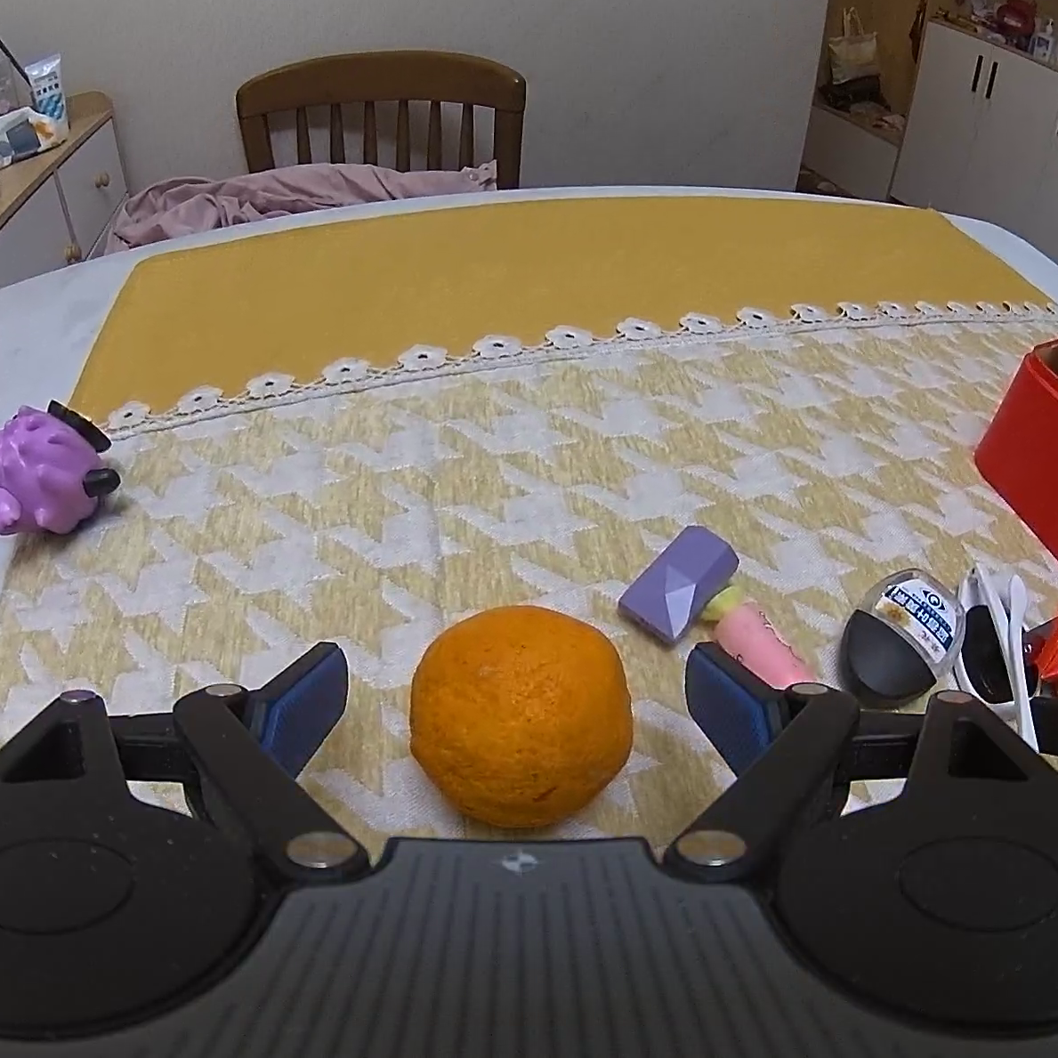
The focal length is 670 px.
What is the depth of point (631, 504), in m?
0.237
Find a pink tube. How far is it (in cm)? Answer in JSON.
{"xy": [743, 630], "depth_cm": 18.5}
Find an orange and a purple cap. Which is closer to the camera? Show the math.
Orange: pixel (520, 706), depth ≈ 13.3 cm
Purple cap: pixel (698, 561), depth ≈ 20.1 cm
Depths: 13.3 < 20.1
Closer: orange
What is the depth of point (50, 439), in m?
0.199
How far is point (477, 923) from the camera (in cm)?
5.0
